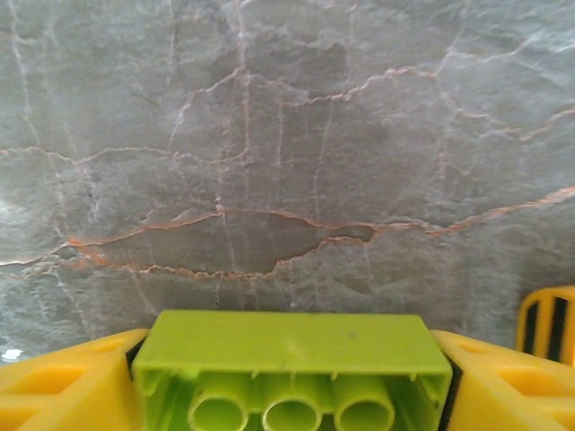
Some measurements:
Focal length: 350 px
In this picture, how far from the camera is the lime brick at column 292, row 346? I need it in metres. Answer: 0.073 metres from the camera.
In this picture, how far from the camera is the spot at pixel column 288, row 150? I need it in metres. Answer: 0.079 metres from the camera.
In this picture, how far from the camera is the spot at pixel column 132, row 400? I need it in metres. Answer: 0.078 metres from the camera.
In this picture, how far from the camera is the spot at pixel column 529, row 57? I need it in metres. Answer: 0.073 metres from the camera.
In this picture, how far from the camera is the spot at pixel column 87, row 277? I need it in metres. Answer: 0.088 metres from the camera.
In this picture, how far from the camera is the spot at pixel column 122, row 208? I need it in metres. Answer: 0.083 metres from the camera.
